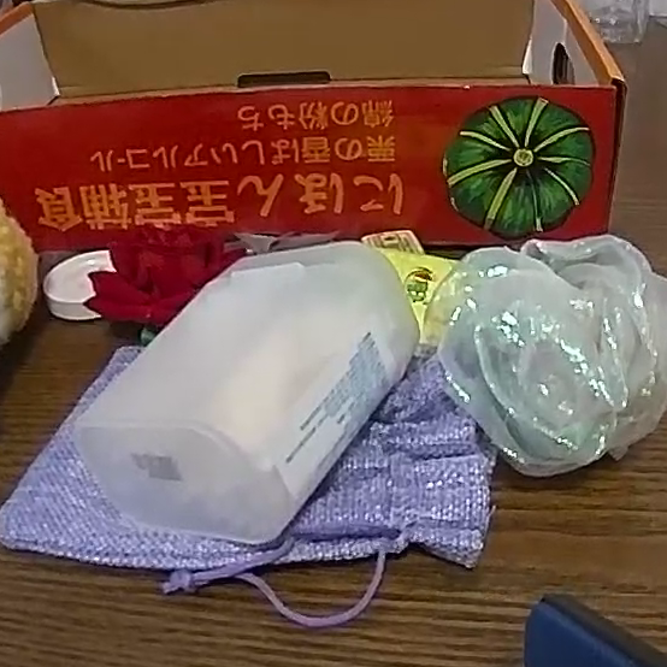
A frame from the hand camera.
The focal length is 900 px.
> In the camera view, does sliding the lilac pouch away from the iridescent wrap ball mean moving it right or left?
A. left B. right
A.
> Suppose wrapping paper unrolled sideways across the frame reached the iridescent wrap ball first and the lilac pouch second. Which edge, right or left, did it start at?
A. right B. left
A.
